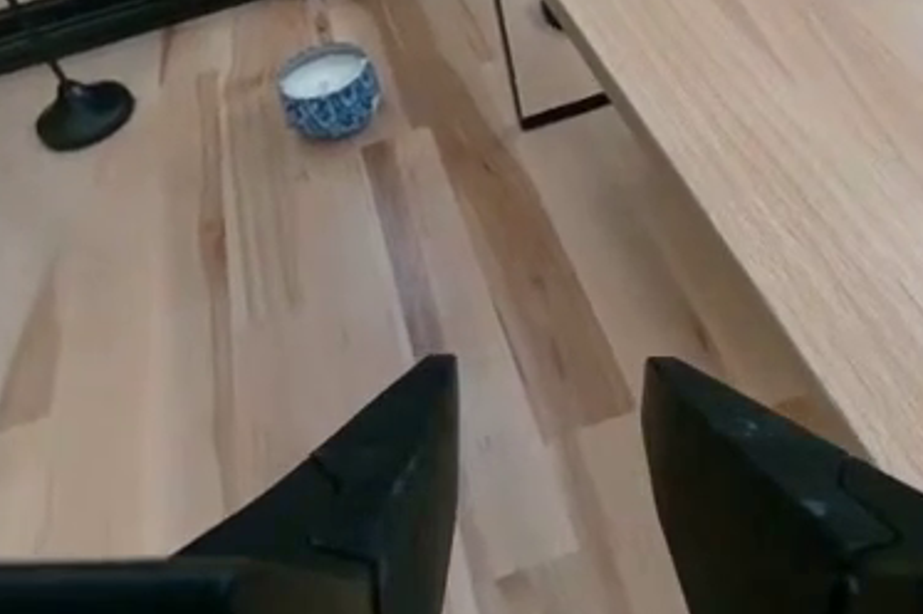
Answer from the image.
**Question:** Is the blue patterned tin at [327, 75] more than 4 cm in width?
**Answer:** yes

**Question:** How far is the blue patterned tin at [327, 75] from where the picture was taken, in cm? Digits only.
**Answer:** 49.4

